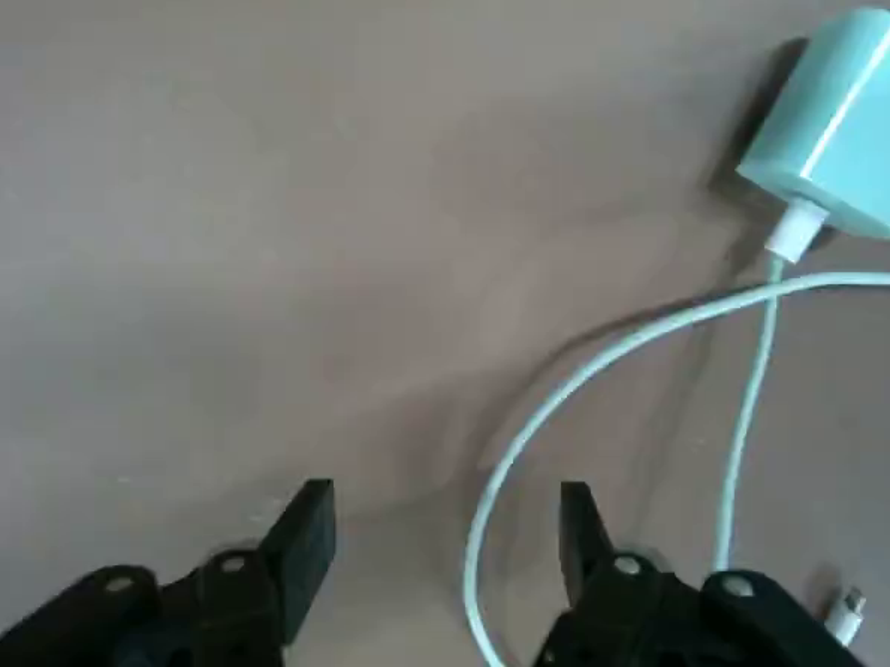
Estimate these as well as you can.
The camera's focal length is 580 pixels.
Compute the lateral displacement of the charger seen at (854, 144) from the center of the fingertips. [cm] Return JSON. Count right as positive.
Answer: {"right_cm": 10.0}
